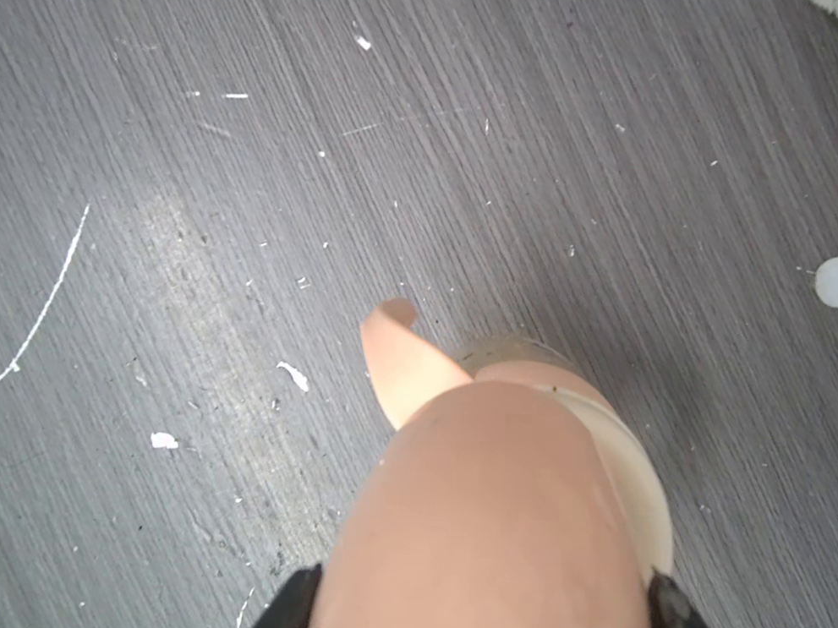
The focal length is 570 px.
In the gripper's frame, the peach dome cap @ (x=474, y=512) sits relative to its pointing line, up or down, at 2.6 centimetres up.
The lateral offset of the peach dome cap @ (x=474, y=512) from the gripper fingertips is 0.4 centimetres left.
